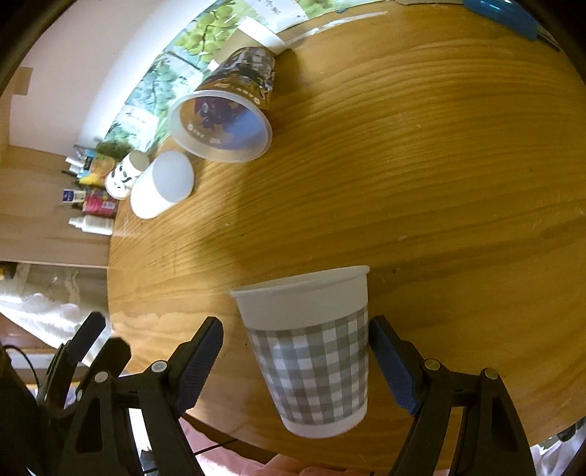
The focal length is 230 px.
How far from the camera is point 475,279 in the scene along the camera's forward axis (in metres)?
0.101

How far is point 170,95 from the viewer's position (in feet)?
0.997

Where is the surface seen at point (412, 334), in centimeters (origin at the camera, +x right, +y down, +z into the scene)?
(7.0, 4.6, 11.7)

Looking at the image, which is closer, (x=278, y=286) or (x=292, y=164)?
(x=278, y=286)

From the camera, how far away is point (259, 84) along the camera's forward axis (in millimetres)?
141

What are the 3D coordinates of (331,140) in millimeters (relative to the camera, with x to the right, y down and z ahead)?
(27, -89, 153)

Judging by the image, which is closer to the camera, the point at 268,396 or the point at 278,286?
the point at 278,286

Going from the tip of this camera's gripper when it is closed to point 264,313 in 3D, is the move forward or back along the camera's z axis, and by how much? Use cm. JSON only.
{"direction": "back", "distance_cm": 4.0}

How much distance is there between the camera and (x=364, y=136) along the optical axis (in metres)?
0.140

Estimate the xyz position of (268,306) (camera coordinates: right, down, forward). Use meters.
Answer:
(-0.011, 0.019, 0.087)

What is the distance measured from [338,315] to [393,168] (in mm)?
103

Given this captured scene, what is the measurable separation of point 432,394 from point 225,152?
0.757 ft

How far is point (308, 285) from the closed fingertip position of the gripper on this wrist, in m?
0.053

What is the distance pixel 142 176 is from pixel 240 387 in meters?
0.254

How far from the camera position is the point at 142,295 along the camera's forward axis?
295 millimetres

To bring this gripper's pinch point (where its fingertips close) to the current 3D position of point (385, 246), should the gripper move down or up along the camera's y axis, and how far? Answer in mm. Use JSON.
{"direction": "up", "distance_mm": 43}

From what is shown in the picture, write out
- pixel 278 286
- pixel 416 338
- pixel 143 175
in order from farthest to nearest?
pixel 143 175 > pixel 416 338 > pixel 278 286

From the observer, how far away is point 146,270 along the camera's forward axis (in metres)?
0.289

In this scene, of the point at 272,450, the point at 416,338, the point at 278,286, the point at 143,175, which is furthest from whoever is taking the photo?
the point at 143,175

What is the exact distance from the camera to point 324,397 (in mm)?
87

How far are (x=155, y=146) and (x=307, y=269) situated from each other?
0.395 metres

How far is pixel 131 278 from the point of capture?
327 millimetres

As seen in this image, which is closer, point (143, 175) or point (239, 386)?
point (239, 386)

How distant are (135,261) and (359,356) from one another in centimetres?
38.5

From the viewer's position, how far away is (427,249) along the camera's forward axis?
117 mm

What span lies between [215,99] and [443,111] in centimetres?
20.3

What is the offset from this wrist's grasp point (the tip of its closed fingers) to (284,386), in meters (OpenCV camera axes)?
(-0.007, 0.023, -0.037)
